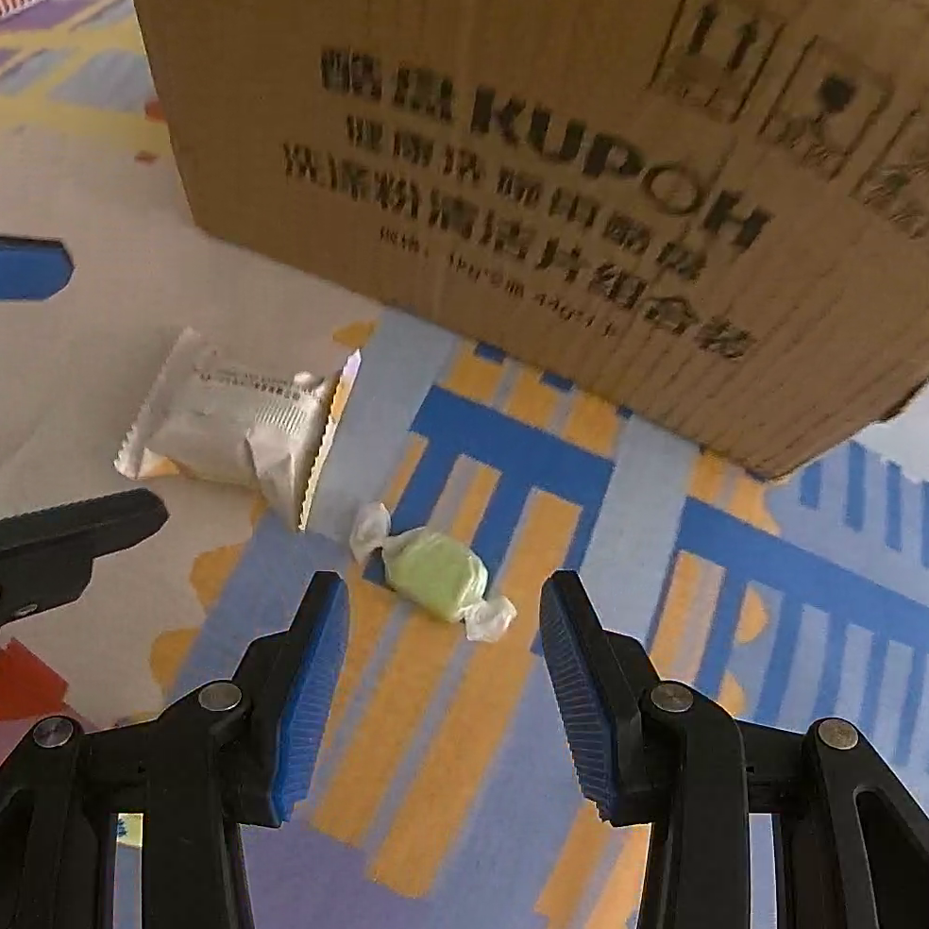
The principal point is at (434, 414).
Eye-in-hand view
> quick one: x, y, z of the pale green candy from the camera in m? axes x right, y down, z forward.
(-0.004, 0.035, 0.147)
